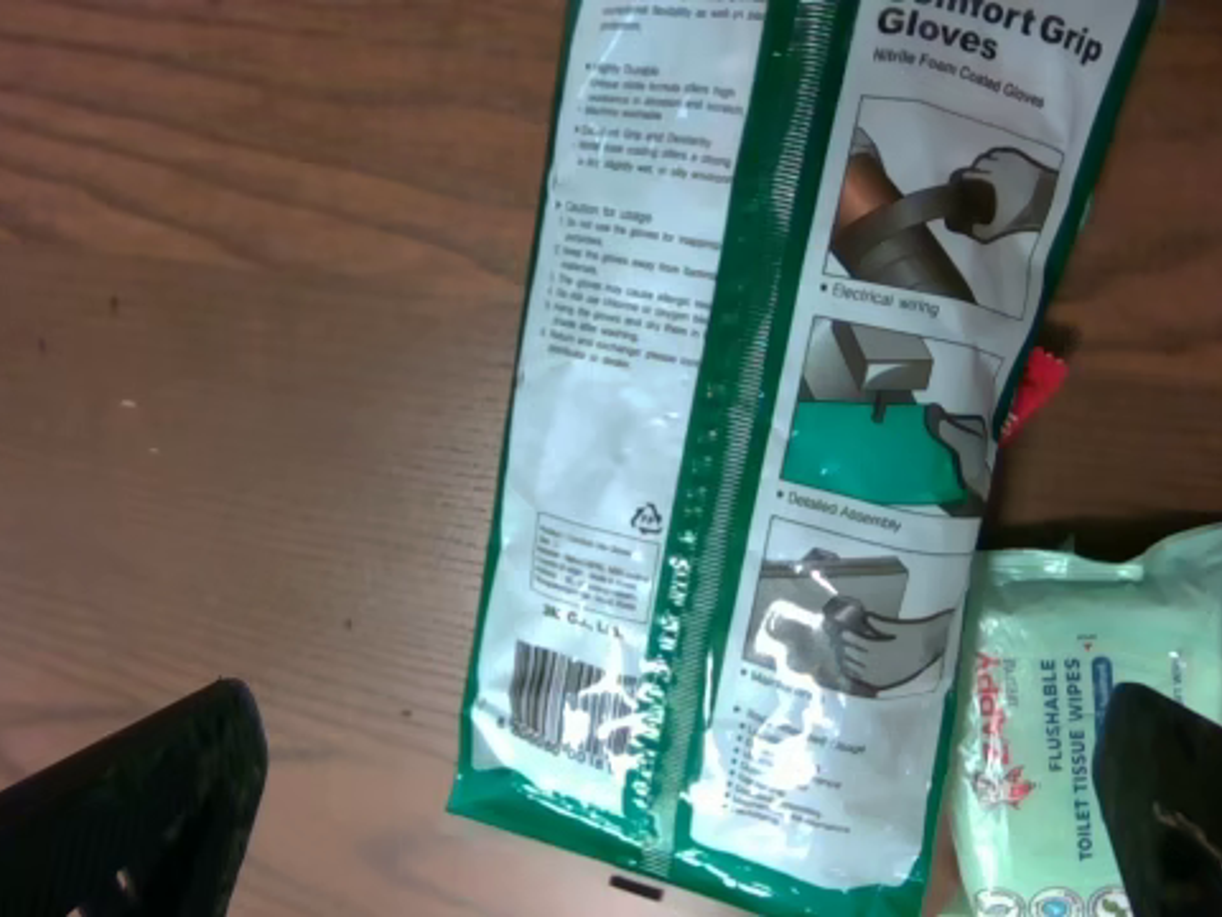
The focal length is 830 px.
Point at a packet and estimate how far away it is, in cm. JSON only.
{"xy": [826, 156], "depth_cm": 17.9}
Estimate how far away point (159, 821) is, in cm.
7.6
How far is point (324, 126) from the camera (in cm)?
24.2
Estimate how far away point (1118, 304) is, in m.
0.207
